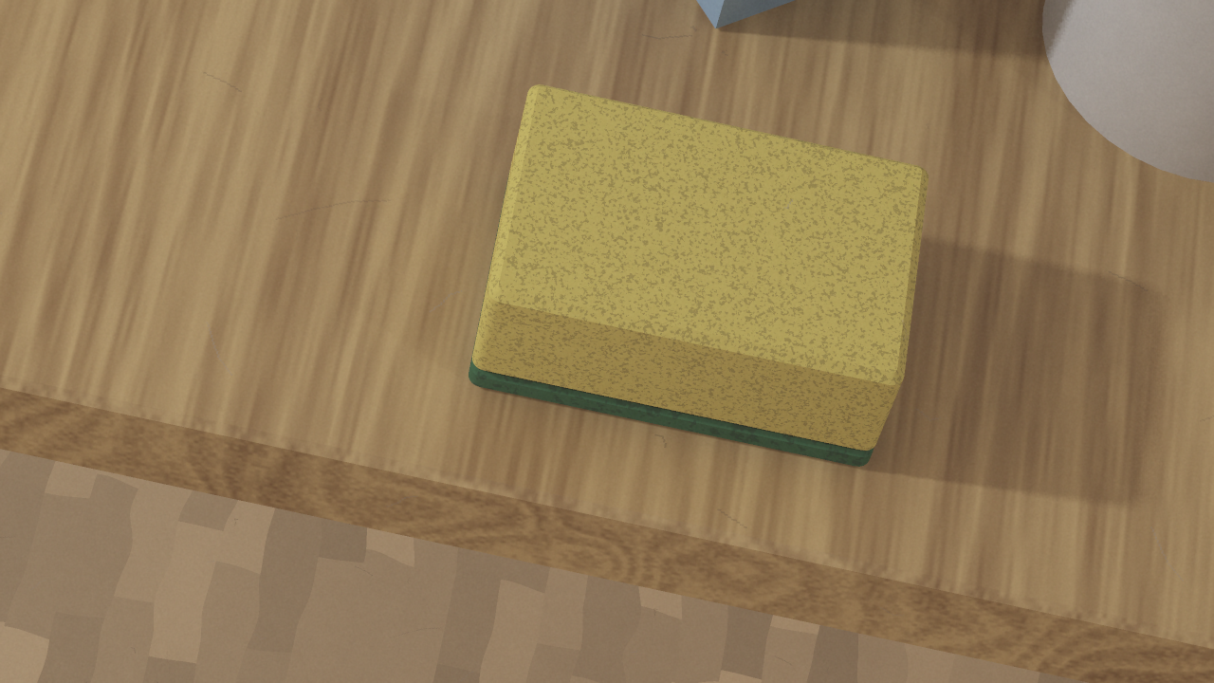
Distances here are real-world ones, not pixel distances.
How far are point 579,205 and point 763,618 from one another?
2.330 ft

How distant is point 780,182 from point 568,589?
2.262 ft

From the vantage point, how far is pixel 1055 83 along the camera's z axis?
0.897 m

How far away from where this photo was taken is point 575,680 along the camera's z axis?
57.99 inches

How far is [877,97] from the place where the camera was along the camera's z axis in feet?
2.907

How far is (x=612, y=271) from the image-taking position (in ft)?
2.628

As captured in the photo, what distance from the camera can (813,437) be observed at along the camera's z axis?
821mm

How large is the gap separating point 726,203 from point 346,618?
0.684 meters

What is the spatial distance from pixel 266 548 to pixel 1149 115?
0.677m

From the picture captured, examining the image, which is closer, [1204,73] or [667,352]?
[667,352]

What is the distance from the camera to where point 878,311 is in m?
0.806

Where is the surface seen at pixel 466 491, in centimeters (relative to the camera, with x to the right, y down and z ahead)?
(-3.1, 3.3, 81.4)

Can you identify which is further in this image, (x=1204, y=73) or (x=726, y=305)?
(x=1204, y=73)

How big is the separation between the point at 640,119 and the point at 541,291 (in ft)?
0.174

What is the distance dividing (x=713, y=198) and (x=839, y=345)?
1.76 inches

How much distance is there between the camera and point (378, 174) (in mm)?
851

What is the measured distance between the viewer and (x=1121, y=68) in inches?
34.29

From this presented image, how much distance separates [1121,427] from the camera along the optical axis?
2.775 feet

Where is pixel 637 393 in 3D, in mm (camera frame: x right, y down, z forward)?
(7, 11, 816)

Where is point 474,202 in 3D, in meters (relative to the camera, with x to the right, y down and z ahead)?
(-0.030, -0.032, 0.851)
